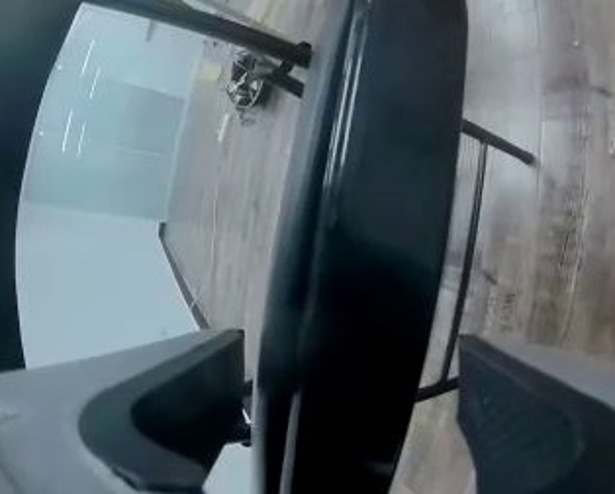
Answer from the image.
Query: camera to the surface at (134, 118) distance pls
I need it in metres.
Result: 4.084 metres.
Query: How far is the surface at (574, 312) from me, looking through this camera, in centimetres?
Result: 40.1 centimetres.
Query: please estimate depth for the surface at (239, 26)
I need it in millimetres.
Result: 231 millimetres.
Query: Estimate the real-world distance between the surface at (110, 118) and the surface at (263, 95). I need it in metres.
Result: 3.764 metres.
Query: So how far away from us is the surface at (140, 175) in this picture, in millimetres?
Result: 4370 millimetres.
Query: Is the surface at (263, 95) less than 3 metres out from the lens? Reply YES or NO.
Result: YES.
